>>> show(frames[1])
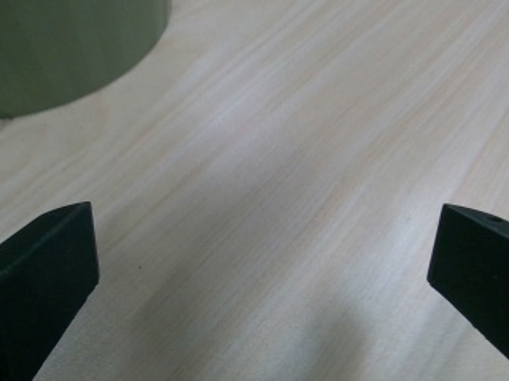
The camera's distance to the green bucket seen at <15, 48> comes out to 0.116 m.
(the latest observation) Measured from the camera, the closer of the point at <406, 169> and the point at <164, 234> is the point at <164, 234>.
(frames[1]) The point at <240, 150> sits 0.147 m from the camera.
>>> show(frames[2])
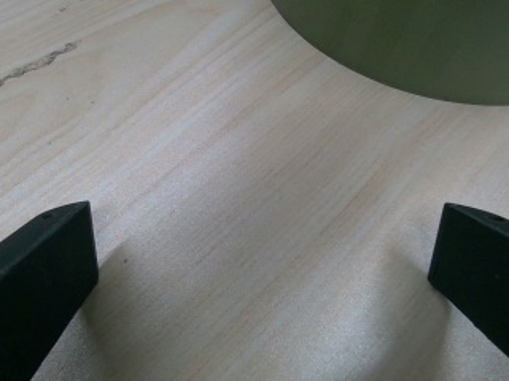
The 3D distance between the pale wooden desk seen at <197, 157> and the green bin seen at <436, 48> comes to 0.085 m.
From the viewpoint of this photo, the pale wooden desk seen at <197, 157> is 0.114 m away.
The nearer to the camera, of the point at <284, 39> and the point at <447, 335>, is the point at <447, 335>.
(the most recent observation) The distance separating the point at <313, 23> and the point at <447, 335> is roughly 0.113 m.
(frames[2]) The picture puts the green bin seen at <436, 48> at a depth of 0.114 m.
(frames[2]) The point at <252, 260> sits 0.100 m from the camera.
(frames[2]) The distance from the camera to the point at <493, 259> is 0.072 m.
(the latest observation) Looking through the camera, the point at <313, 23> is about 0.133 m away.
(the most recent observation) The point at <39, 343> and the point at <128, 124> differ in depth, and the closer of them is the point at <39, 343>.
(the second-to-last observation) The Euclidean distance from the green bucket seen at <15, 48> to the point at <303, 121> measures 0.116 m.
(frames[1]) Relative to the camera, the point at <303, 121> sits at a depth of 0.159 m.
